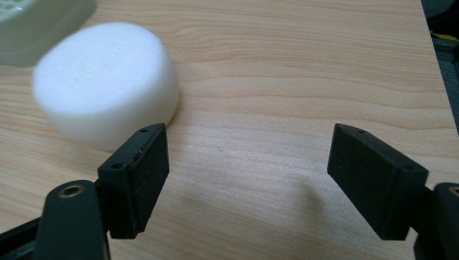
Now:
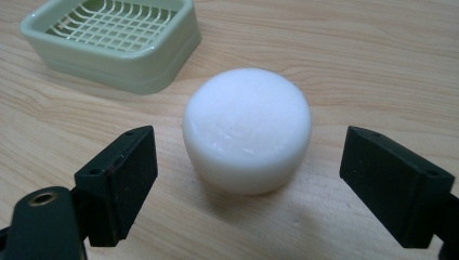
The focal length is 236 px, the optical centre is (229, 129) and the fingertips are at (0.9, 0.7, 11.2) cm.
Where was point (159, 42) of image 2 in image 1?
[30, 3]
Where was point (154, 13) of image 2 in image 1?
out of view
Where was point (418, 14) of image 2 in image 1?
out of view
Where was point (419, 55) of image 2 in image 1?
[308, 9]
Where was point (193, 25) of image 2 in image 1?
out of view
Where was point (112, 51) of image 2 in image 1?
out of view
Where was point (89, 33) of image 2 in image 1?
out of view
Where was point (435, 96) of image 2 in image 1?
[317, 44]
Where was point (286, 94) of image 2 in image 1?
[140, 44]
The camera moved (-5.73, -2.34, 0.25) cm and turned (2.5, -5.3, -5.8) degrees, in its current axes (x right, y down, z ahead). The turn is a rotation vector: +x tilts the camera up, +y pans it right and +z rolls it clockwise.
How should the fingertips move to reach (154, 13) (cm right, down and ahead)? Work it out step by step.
Match in image 1: out of view, so can't triangulate
Depth ≈ 20.4 cm
Right of the camera = (x - centre x) · depth / focal length = (154 - 229) · 20.4 / 236 = -6.5 cm
Down from the camera = (y - centre y) · depth / focal length = (13 - 129) · 20.4 / 236 = -10.0 cm
Offset = (right, down, depth) - fingertips = (-6.5, -10.0, 20.4) - (0.9, 0.7, 11.2) = (-7.4, -10.7, 9.2) cm
Is that point where the fingertips would close? no
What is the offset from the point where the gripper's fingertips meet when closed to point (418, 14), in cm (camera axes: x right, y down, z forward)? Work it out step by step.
Match in image 1: out of view, so can't triangulate
Depth ≈ 20.9 cm
Right of the camera ≈ 16.9 cm
Down from the camera ≈ -10.3 cm
Offset = (right, down, depth) - fingertips = (16.9, -10.3, 20.9) - (0.9, 0.7, 11.2) = (16.0, -11.0, 9.7) cm
Is that point where the fingertips would close? no
